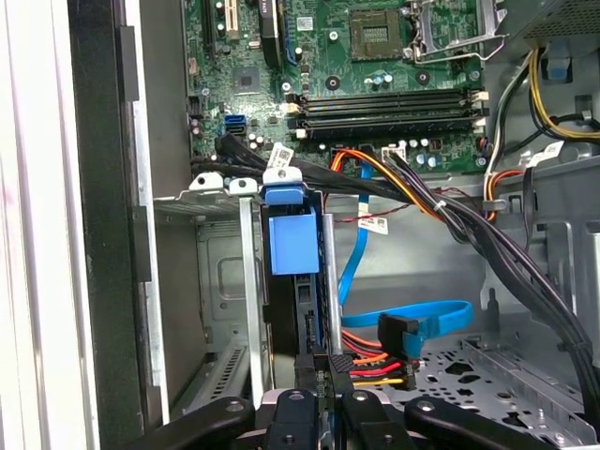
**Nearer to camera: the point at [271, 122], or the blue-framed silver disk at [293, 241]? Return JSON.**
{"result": "blue-framed silver disk at [293, 241]"}

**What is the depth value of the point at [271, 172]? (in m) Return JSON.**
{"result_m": 0.165}

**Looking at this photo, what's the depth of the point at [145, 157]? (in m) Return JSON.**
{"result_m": 0.157}

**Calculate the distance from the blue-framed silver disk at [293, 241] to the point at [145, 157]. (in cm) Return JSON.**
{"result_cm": 7.3}

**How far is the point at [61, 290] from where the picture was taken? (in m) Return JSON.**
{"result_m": 0.323}

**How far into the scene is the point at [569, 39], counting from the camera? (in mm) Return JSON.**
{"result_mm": 285}

